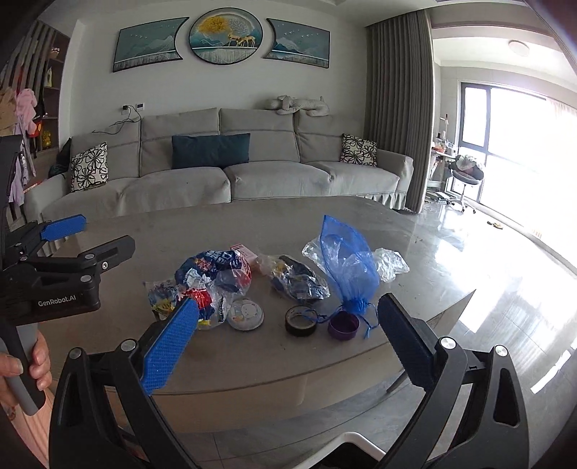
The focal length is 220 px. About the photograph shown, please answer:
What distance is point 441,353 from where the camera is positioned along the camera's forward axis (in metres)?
0.06

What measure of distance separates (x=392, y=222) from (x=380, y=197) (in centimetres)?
126.9

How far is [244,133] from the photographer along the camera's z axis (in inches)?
72.44

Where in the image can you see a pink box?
[245,253]

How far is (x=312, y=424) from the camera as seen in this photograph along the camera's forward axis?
46.8cm

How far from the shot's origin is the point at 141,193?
1.15 m

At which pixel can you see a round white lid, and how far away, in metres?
(245, 314), 0.321 metres

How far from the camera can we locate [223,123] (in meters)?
1.78

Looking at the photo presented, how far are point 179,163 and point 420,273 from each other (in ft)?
5.74

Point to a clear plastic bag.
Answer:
[391, 263]

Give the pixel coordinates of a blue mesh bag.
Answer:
[346, 263]

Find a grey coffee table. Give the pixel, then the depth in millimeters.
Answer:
[224,227], 621 millimeters

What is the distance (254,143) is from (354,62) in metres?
1.80

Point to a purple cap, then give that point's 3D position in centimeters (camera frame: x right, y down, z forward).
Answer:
(343, 327), at (8.3, 13.6, 31.0)

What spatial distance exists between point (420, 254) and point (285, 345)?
1.479 ft

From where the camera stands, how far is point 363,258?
1.226ft

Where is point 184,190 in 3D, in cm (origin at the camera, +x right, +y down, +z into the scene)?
(-65.1, -29.3, 125.7)

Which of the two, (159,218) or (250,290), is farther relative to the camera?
(159,218)

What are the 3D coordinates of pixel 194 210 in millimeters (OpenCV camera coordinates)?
(-337, -95, 739)

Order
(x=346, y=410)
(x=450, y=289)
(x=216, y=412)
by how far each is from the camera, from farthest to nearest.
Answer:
(x=346, y=410) > (x=450, y=289) > (x=216, y=412)

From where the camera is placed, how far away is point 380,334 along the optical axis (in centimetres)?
30.3

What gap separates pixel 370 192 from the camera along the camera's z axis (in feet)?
5.90

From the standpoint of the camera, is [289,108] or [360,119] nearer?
[289,108]
